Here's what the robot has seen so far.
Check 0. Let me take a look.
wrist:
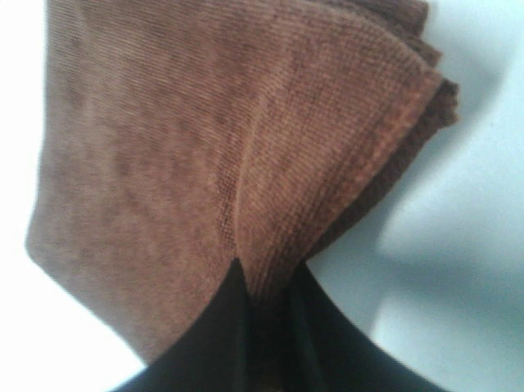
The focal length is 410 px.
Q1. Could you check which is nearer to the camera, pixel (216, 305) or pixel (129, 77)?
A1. pixel (216, 305)

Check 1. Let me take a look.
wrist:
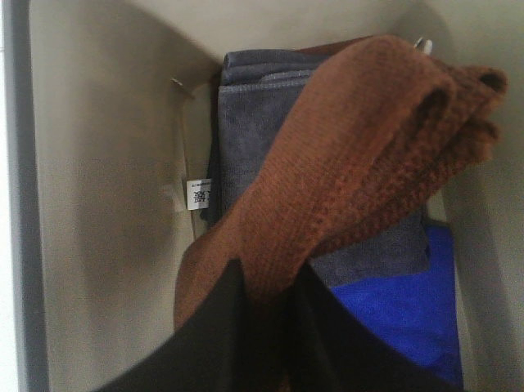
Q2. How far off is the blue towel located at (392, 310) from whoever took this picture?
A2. about 31.1 centimeters

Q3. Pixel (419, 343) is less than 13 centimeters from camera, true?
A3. nope

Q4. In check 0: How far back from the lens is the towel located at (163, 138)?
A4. about 14.2 centimeters

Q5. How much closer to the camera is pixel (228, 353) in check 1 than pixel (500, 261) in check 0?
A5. 2.6 centimeters

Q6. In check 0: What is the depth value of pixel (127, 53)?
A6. about 14.3 centimeters

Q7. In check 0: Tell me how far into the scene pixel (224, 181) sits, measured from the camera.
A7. about 12.6 centimeters

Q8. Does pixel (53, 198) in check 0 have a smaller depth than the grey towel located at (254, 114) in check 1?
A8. yep

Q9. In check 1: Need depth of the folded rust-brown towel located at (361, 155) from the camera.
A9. about 9.2 centimeters

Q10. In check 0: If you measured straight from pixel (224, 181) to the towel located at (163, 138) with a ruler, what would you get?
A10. about 3.1 centimeters

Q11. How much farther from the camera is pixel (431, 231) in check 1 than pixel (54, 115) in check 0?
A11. 14.7 centimeters

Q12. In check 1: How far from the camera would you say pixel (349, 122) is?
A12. about 9.1 centimeters

